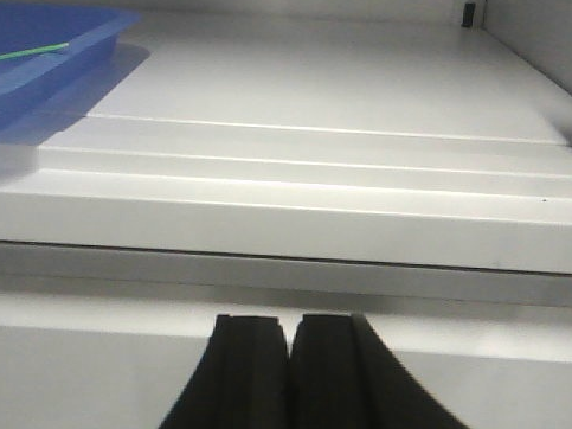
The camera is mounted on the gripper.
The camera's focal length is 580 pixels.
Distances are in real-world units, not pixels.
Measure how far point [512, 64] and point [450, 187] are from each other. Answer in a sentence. The straight-line distance between point [512, 64] and point [450, 187] is 26.8 cm.
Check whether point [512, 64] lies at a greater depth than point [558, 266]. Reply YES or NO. YES
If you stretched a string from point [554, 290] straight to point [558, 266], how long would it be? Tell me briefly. Straight-line distance, point [554, 290] to point [558, 266]: 1.4 cm.
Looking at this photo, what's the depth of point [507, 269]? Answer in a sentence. Looking through the camera, point [507, 269] is about 24.6 cm away.
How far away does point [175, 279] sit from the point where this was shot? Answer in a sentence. In this image, the depth of point [175, 279] is roughly 25.3 cm.
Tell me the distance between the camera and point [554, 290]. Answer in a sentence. Point [554, 290] is at a depth of 24.9 cm.
